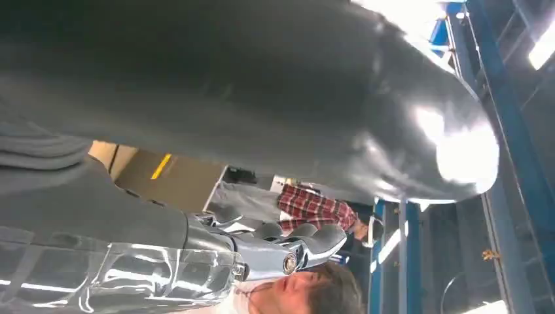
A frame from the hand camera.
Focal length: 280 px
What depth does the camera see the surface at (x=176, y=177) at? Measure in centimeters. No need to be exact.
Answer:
Its depth is about 47 cm.
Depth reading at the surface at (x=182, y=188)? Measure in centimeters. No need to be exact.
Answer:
44 cm or so.
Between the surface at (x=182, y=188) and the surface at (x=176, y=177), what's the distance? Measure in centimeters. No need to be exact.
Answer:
The distance is about 4 cm.
